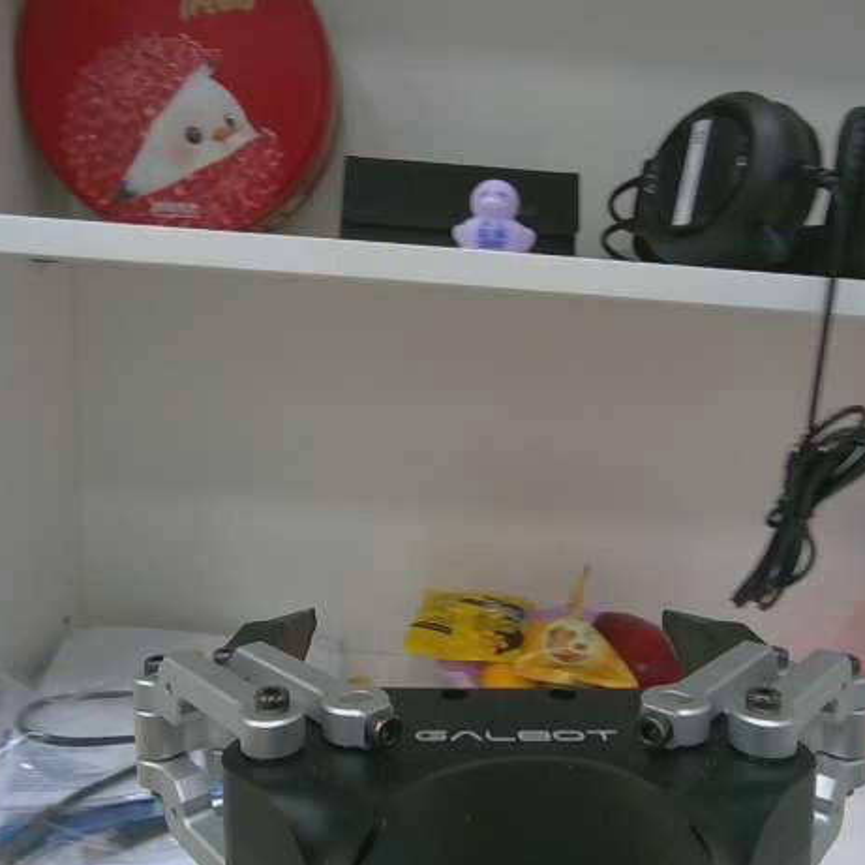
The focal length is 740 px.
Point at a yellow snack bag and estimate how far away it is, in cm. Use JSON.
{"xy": [466, 627], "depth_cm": 56.5}
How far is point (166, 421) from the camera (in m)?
0.627
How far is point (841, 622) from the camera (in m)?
0.673
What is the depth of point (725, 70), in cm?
56.6
